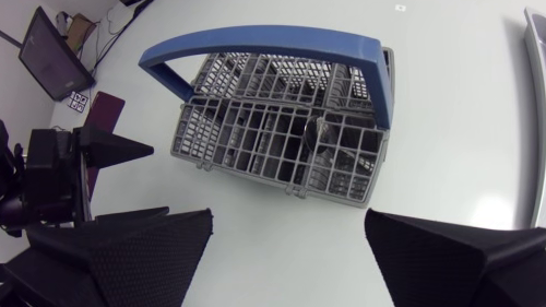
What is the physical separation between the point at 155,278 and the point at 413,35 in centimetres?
42.0

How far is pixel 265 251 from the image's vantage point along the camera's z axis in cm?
31.8

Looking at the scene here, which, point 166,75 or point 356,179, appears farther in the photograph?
point 166,75

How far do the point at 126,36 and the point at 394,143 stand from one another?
908mm

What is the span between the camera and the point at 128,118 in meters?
0.535

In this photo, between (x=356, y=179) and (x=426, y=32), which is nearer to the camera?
(x=356, y=179)

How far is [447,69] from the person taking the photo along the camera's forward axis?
0.916 feet

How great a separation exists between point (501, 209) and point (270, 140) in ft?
0.983

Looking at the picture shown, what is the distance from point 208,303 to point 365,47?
1.286 ft

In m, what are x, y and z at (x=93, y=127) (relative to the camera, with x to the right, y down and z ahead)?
(-0.200, -0.028, 0.222)

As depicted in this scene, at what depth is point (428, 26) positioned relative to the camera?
0.999ft

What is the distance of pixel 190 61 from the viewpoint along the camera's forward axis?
0.489 meters

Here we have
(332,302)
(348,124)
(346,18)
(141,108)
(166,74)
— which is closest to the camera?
(348,124)

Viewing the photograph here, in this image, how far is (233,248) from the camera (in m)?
0.339

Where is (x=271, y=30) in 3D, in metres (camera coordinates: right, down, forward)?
(-0.002, -0.070, 0.129)

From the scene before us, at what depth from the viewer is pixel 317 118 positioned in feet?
0.686

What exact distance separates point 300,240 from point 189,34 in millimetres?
264

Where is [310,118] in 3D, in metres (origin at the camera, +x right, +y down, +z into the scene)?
(0.032, -0.030, 0.212)

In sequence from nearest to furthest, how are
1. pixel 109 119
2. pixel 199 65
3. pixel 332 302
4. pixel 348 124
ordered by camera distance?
pixel 348 124
pixel 332 302
pixel 199 65
pixel 109 119

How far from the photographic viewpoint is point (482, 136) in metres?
0.240

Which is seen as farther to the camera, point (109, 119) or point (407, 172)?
point (109, 119)

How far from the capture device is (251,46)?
13.2cm

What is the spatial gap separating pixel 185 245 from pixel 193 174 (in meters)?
0.338
